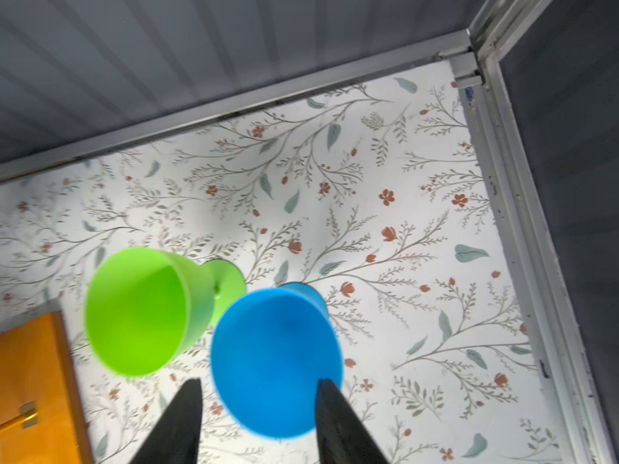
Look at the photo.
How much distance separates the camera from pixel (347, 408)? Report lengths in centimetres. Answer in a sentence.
From the lens, pixel (347, 408) is about 8.3 centimetres away.
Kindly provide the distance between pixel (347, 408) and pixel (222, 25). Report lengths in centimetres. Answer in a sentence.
The distance separating pixel (347, 408) and pixel (222, 25) is roughly 33.5 centimetres.
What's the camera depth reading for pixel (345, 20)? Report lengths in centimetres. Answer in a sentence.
From the viewpoint of this photo, pixel (345, 20) is 33.0 centimetres away.
